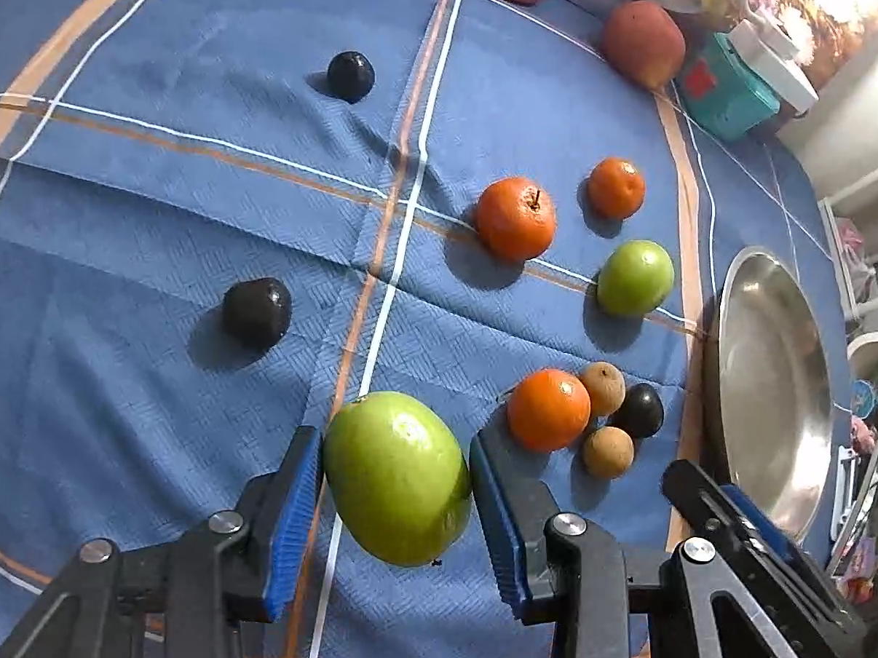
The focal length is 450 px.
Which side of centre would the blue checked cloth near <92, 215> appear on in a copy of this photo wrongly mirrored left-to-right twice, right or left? Left
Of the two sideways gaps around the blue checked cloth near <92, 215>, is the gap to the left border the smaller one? Yes
